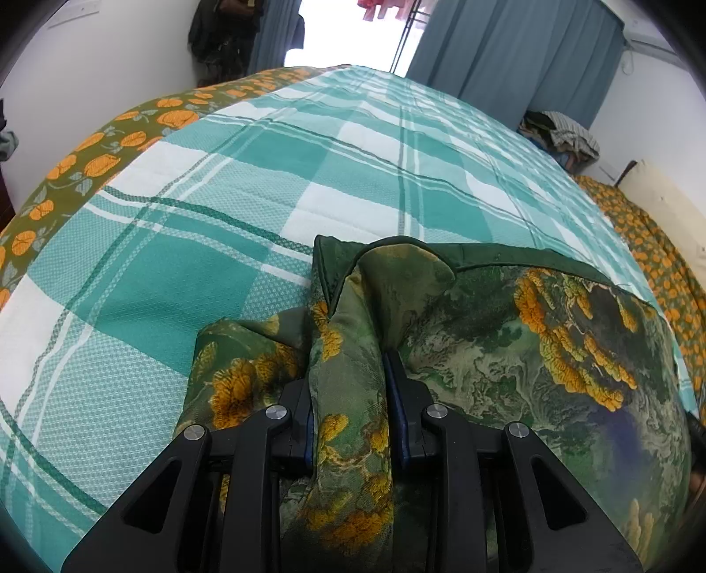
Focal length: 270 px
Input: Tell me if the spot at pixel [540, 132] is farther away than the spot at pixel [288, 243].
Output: yep
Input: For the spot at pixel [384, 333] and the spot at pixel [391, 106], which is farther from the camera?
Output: the spot at pixel [391, 106]
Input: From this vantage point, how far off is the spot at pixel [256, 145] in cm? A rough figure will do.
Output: around 20 centimeters
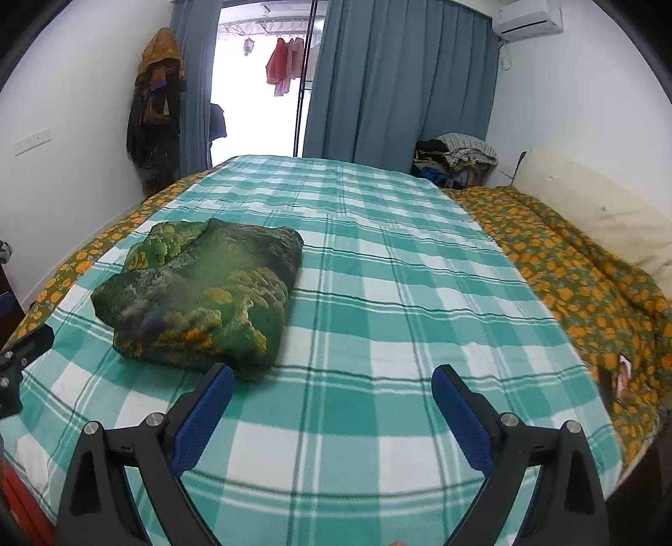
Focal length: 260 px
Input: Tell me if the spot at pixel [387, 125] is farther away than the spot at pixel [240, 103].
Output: nope
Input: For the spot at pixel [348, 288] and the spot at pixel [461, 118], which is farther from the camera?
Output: the spot at pixel [461, 118]
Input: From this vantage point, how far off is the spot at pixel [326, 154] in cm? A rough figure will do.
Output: around 211 centimeters
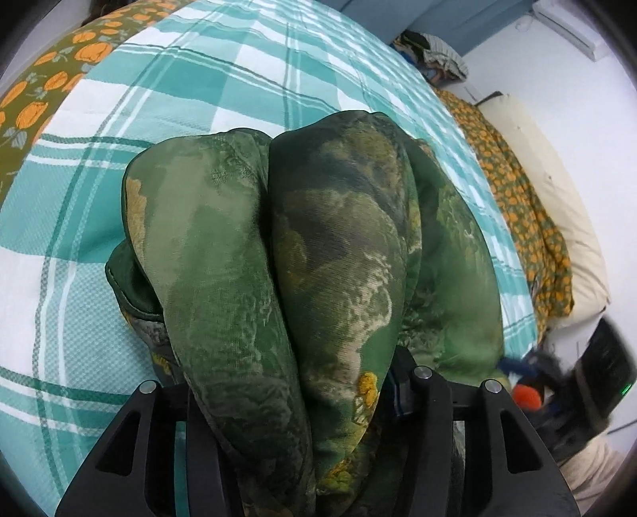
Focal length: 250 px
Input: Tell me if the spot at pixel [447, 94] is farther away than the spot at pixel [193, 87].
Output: yep
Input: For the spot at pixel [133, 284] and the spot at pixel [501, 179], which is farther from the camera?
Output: the spot at pixel [501, 179]
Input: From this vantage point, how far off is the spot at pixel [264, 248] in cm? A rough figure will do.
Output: around 7 centimeters
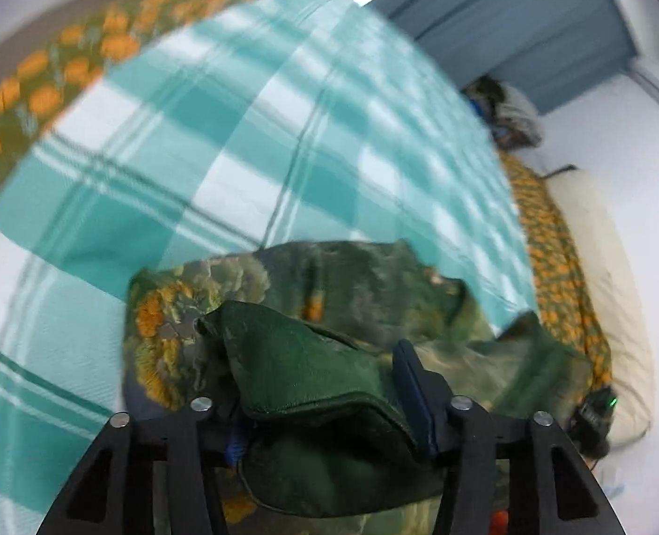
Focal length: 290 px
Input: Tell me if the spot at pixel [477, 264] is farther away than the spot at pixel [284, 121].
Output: yep
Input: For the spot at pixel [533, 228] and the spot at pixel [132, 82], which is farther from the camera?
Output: the spot at pixel [533, 228]
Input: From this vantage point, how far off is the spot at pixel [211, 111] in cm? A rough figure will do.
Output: around 23 centimeters
